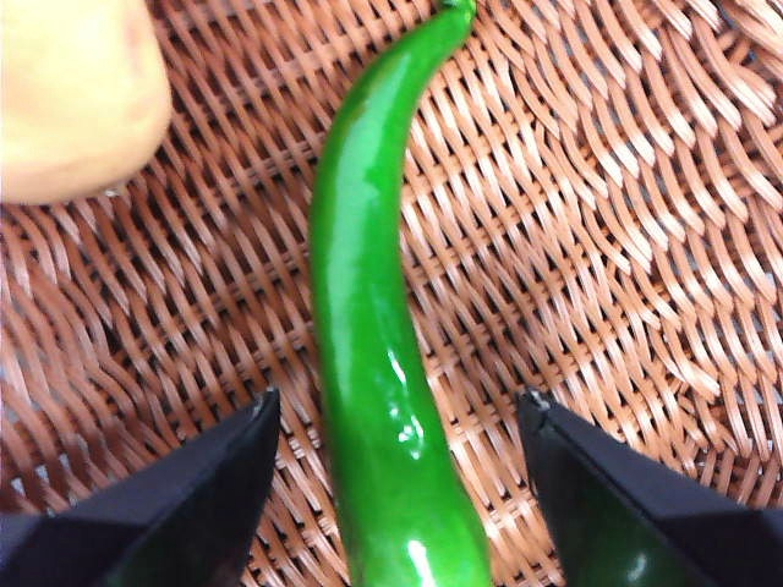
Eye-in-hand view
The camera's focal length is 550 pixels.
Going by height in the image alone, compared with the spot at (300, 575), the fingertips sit higher.
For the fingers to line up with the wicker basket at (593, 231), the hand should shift 5.6 cm to the right.
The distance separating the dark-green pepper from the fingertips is 2.8 cm.
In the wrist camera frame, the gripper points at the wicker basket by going up.
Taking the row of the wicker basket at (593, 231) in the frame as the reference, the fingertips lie below it.
